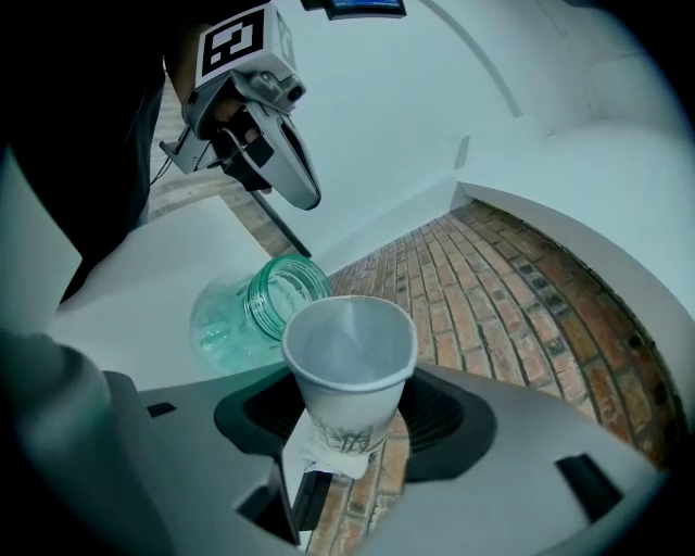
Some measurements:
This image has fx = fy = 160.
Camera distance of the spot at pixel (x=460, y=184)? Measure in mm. 780 mm
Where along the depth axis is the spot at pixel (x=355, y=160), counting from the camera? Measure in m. 0.967 m
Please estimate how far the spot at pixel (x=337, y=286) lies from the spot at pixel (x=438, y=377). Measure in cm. 104.8 cm
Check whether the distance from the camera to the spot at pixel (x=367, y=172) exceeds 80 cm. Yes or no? yes
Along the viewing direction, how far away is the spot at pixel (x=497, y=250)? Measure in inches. 17.0 in
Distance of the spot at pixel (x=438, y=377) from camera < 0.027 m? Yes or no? no
